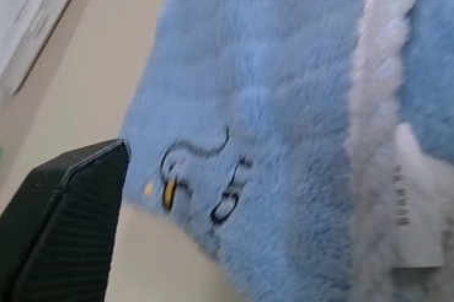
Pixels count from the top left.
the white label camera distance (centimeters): 7.6
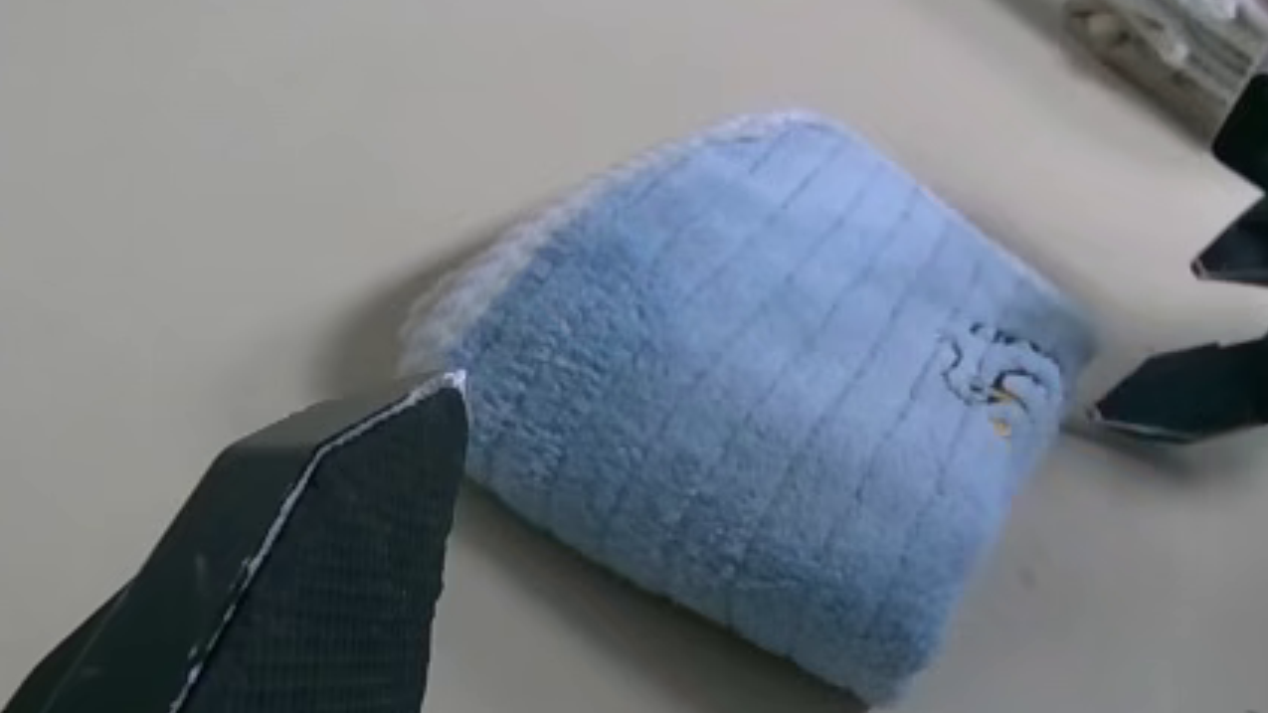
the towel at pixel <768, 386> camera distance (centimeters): 23.6
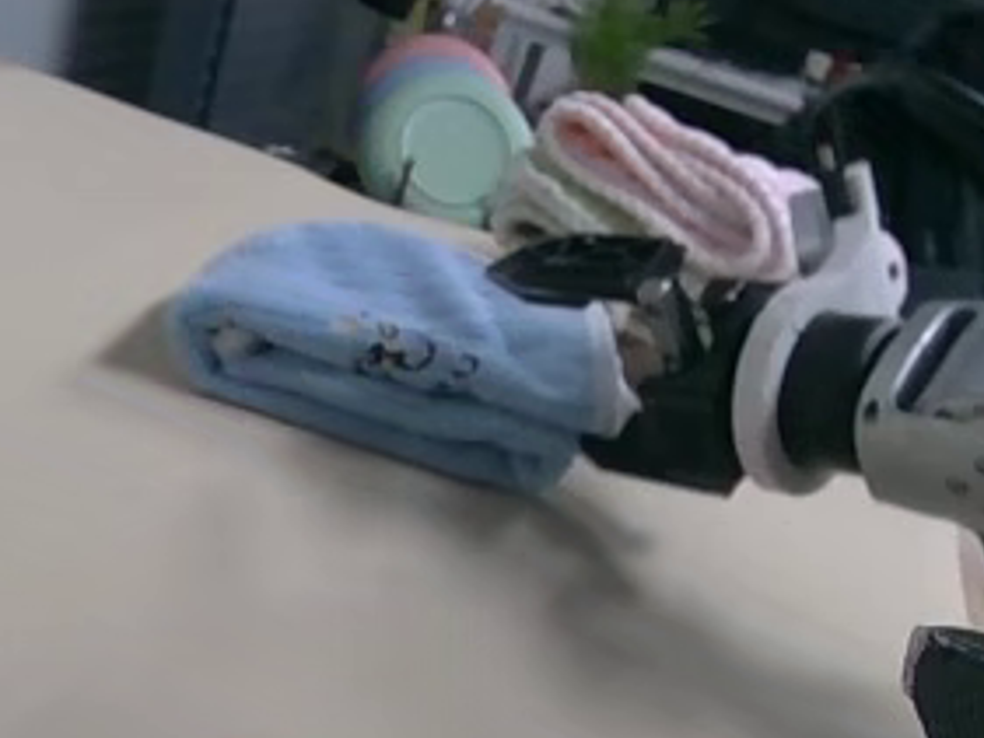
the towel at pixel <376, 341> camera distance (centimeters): 48.4
